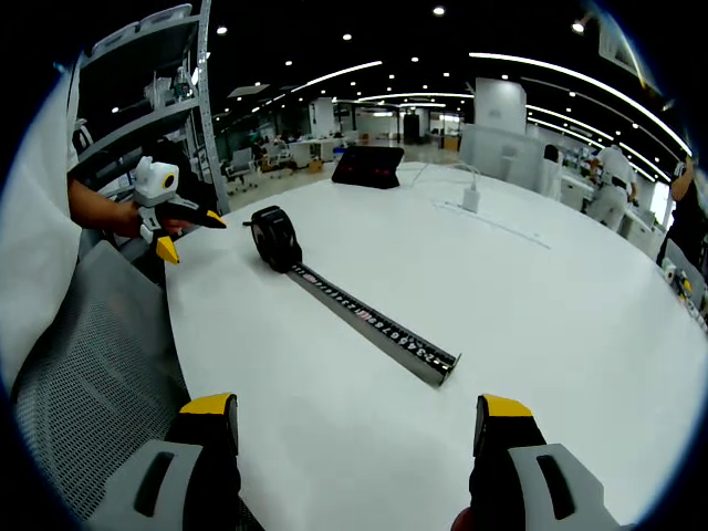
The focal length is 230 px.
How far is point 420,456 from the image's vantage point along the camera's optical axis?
0.406 feet

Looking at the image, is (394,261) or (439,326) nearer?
(439,326)

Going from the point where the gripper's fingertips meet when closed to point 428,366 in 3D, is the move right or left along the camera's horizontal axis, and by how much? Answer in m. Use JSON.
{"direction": "right", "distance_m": 0.054}

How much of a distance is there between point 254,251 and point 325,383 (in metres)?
0.291

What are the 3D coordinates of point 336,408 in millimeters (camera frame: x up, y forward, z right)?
(-98, 159, -16)

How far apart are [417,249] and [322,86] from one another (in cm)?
629.9

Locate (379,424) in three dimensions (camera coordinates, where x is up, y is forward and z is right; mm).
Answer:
(-105, 147, 16)

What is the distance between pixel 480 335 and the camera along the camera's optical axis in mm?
201

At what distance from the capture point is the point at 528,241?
339 mm

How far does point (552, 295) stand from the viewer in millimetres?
229

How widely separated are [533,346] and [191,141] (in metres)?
1.816

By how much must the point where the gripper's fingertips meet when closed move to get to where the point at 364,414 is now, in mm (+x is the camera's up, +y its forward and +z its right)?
(-38, 29, 1)

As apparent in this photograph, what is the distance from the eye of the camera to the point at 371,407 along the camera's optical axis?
159mm

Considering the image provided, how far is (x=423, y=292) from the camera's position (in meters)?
0.258

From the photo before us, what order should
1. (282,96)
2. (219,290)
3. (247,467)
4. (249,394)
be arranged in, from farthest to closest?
(282,96) > (219,290) > (249,394) > (247,467)

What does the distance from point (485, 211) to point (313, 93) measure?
20.291ft

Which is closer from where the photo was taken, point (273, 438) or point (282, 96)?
point (273, 438)

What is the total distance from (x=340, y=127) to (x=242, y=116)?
2.499m

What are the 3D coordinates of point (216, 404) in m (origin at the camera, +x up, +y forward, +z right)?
(-0.062, 0.090, -0.071)

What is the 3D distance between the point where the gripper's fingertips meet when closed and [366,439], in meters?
0.053

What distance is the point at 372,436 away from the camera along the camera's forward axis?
140 mm

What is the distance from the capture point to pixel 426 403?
15.7cm

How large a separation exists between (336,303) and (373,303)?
0.130ft

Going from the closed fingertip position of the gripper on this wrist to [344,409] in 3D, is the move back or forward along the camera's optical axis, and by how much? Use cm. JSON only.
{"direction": "forward", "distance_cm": 3.3}

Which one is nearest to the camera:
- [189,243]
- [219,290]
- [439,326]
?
[439,326]

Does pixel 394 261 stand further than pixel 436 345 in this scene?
Yes

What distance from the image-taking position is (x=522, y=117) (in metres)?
2.411
